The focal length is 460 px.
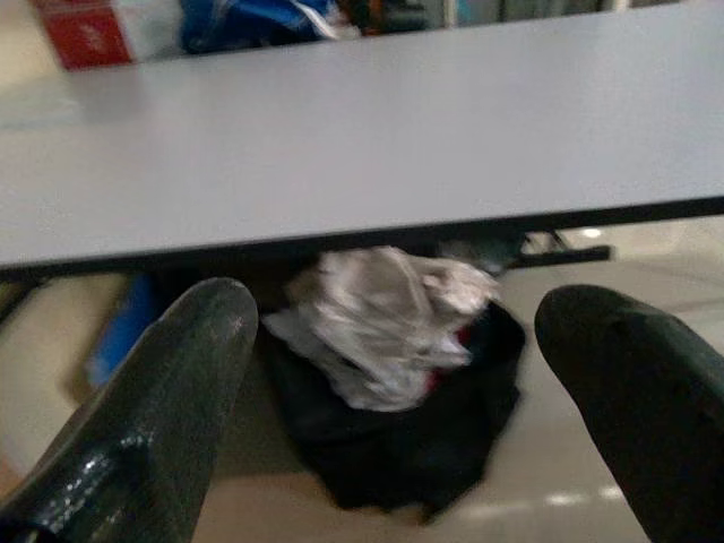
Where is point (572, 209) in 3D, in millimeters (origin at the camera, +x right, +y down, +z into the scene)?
(130, -36, 285)

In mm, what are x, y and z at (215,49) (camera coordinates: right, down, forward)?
(-296, -439, 912)

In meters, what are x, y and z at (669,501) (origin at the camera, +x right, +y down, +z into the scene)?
(0.044, 0.034, 0.067)

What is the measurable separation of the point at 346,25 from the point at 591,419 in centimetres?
94.5

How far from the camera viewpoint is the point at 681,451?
0.064m

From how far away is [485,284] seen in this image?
814mm

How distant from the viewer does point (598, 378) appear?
81mm

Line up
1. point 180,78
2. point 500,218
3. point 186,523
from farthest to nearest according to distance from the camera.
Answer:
1. point 180,78
2. point 500,218
3. point 186,523

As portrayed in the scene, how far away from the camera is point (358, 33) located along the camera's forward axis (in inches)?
34.86

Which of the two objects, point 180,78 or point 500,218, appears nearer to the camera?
point 500,218

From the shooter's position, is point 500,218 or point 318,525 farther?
point 318,525

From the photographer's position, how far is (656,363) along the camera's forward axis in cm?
6.7

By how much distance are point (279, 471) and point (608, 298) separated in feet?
2.982

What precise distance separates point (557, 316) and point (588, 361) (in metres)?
0.013

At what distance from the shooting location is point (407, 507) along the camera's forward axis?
0.820 m

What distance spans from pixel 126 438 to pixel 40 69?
1005mm

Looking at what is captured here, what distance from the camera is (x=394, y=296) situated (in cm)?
80.7

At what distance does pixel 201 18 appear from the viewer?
0.888m

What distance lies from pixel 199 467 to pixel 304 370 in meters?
0.786

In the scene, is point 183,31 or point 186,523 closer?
point 186,523

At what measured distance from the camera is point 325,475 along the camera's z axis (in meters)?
0.829

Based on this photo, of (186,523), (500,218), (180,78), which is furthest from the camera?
(180,78)

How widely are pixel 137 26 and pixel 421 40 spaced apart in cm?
53.9
